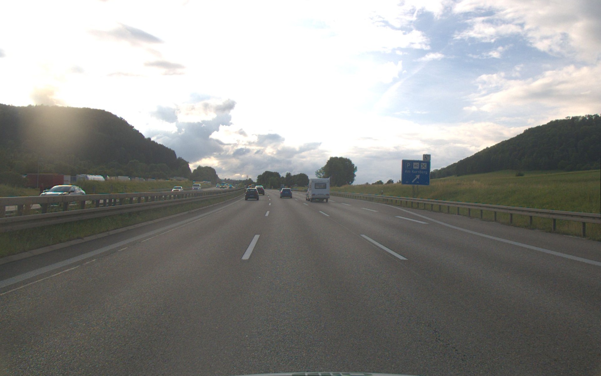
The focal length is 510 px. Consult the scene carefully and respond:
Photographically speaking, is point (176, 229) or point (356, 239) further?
point (176, 229)

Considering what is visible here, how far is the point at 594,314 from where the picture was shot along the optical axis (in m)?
6.26

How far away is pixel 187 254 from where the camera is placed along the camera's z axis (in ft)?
39.3

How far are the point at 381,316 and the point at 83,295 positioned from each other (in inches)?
170

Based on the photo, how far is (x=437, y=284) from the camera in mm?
8128

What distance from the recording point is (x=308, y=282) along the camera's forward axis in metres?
8.37

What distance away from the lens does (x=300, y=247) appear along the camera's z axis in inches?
521

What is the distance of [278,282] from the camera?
8259mm

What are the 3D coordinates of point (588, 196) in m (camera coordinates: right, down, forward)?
(14.28, 0.55, 25.47)

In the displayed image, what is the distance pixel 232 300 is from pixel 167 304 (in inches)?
34.9

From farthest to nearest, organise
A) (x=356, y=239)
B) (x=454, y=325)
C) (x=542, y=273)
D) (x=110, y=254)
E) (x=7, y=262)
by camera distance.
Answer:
1. (x=356, y=239)
2. (x=110, y=254)
3. (x=7, y=262)
4. (x=542, y=273)
5. (x=454, y=325)

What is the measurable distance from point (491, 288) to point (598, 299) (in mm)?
1448

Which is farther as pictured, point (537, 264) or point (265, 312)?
point (537, 264)

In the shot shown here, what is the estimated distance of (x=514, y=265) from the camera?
33.1 ft

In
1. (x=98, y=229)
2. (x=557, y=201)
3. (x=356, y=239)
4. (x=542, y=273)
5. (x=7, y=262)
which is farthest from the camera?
(x=557, y=201)

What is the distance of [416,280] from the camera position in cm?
847

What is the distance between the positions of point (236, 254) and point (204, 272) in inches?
98.7

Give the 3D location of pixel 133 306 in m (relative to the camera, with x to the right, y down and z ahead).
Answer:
(-2.27, 1.52, 6.66)

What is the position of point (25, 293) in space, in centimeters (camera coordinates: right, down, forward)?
(-409, 151, 739)

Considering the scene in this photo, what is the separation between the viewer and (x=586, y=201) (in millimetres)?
24228

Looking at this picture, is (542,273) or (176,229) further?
(176,229)

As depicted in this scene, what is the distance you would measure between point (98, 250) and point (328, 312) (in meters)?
8.22

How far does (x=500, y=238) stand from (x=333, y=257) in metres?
7.03
